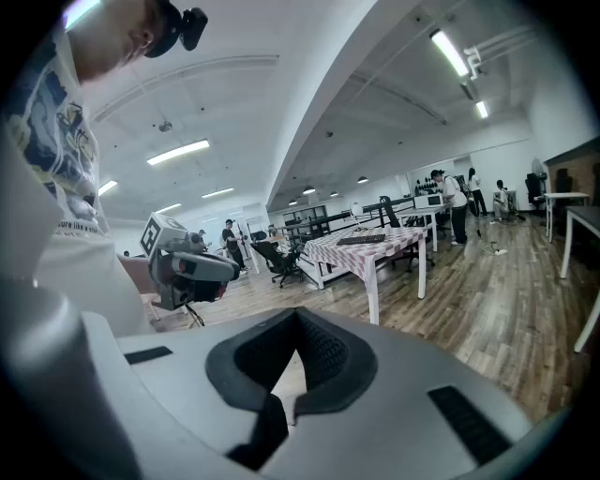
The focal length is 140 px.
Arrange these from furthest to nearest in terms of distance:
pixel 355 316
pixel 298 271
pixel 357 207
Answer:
pixel 298 271
pixel 357 207
pixel 355 316

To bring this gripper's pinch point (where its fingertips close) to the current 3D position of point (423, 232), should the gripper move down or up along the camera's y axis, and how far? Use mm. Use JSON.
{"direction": "up", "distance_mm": 103}

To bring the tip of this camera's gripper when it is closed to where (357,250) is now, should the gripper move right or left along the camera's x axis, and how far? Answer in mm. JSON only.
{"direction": "right", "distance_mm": 449}

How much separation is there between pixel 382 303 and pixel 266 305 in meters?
1.596

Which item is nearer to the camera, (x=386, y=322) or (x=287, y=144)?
(x=386, y=322)

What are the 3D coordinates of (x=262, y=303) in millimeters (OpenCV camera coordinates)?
(-565, 1021, 2078)

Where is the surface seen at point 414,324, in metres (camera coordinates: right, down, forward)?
(1.043, 0.780, 0.946)

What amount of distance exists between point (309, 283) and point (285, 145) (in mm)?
2347

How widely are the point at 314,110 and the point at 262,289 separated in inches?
113.14

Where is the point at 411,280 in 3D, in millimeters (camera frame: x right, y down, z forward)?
(1505, 570, 1571)

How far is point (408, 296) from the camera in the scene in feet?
4.344

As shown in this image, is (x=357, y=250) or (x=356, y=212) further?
(x=356, y=212)

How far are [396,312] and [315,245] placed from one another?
118.6cm

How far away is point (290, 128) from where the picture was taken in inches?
67.29

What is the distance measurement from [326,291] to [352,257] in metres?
1.189

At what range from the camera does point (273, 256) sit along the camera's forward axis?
239.2 cm

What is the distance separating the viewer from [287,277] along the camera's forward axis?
2888 mm

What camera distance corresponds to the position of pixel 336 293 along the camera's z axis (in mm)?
1898

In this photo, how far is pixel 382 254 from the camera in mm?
899

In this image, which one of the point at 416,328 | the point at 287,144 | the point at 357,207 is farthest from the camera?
the point at 287,144

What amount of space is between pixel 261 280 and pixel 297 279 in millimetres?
938

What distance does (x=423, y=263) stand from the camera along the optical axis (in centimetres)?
113.5

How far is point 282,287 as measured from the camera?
249.9cm

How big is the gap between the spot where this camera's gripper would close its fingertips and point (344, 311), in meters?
1.677

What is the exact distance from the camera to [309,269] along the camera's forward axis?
280.5cm

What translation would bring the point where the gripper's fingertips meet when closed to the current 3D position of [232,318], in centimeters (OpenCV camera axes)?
(-94.9, 110.6, 168.2)
